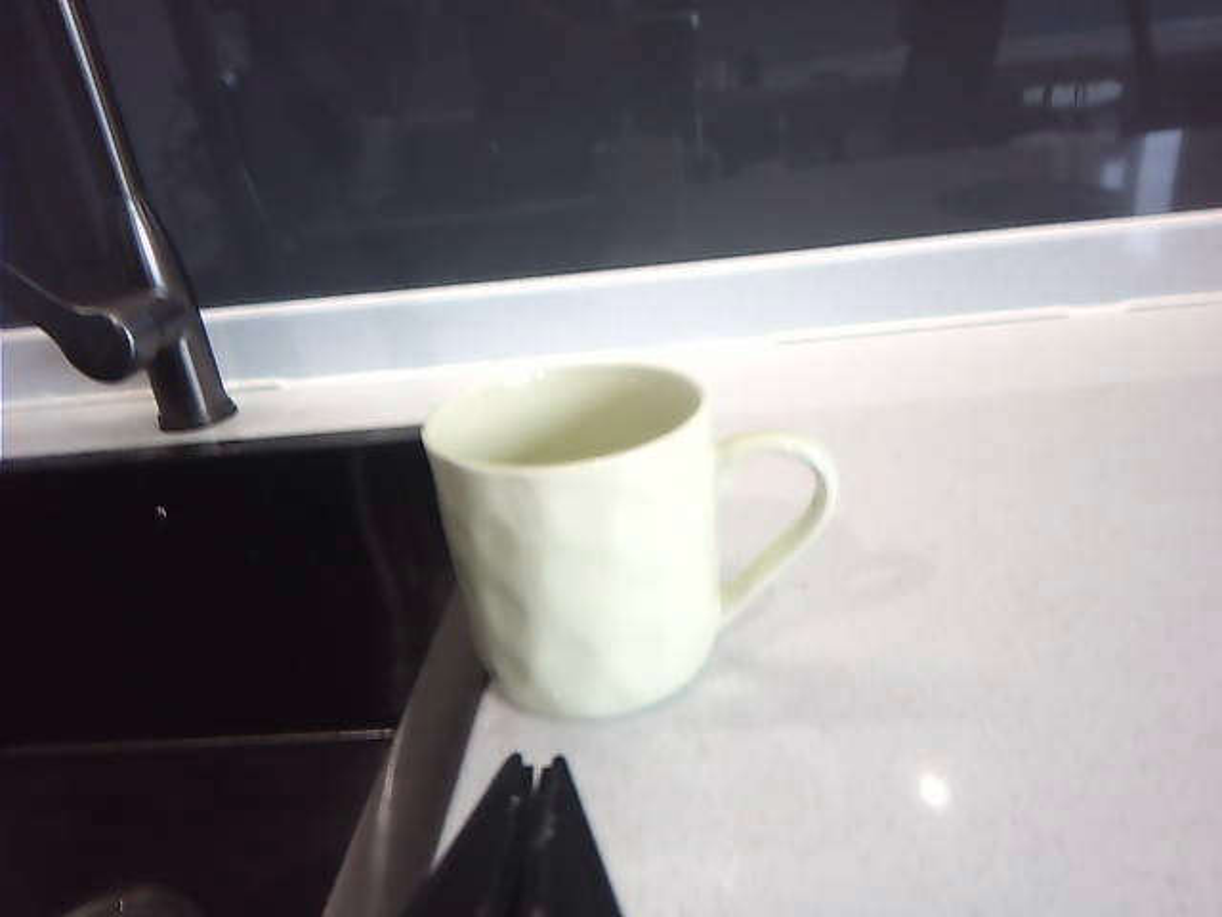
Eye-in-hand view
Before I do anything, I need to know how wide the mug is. 11.8 cm
